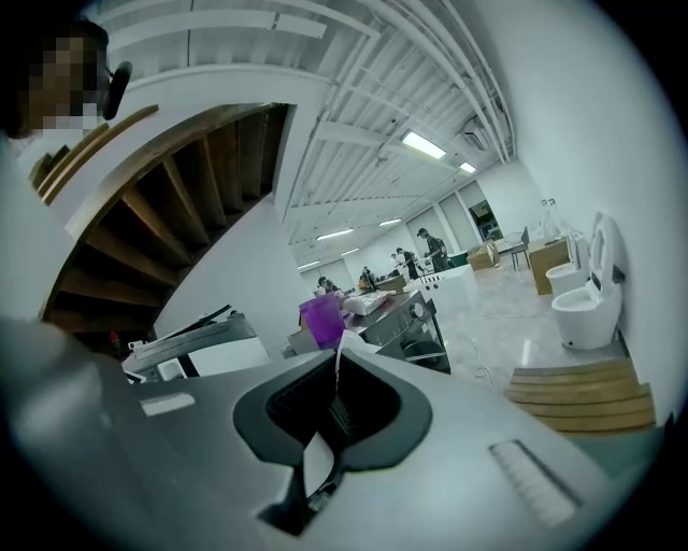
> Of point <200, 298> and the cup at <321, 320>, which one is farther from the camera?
point <200, 298>
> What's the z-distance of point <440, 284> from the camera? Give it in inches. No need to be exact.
112 in
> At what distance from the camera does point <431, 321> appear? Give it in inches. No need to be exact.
28 in
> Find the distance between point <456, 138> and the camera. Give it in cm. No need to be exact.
203 cm
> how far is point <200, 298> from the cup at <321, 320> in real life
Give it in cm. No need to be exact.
156 cm
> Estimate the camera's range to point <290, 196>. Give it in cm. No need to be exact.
207 cm
